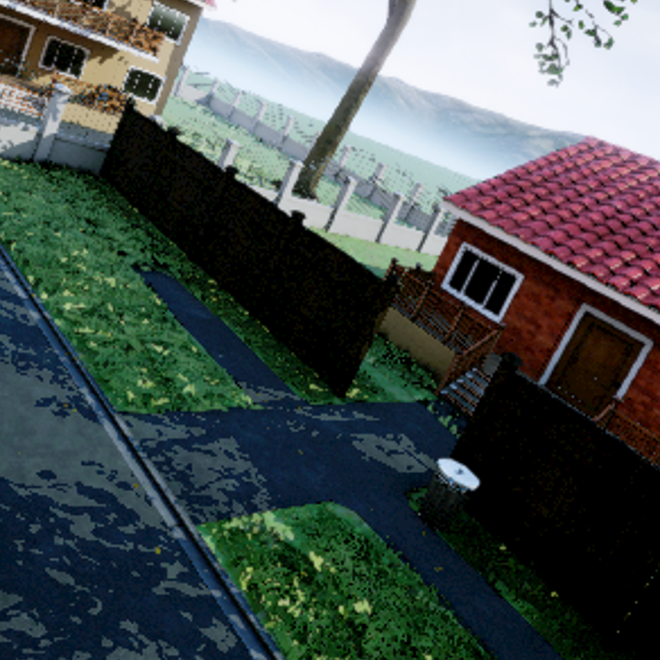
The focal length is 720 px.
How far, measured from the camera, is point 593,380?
58.5 ft

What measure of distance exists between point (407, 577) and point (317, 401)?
4.28 meters

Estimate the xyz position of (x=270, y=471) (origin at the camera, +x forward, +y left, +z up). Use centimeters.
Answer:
(1104, 95, -198)

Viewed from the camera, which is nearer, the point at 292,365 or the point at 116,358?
the point at 116,358

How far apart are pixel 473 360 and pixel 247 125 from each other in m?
39.6

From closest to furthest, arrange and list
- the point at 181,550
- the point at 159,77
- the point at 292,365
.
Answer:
the point at 181,550 < the point at 292,365 < the point at 159,77

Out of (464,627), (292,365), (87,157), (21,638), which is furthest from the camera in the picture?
(87,157)

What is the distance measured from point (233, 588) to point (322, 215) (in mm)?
21392

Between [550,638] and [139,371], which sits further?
[139,371]

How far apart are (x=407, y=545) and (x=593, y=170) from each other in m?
14.2

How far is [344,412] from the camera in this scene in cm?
1397

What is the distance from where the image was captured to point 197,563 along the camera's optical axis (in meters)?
8.75

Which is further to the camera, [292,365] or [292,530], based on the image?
[292,365]

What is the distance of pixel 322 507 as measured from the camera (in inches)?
427

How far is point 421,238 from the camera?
3356cm

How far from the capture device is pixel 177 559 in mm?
8641

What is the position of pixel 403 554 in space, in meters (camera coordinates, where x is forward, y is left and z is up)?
(10.72, -0.92, -2.97)

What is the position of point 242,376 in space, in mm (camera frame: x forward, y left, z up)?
(13422, 1657, -763)

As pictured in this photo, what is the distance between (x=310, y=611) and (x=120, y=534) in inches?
91.9

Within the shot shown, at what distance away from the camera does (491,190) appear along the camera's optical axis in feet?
66.4

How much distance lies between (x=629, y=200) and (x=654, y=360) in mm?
4996

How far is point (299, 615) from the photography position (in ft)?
28.8

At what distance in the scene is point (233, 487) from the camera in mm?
10308
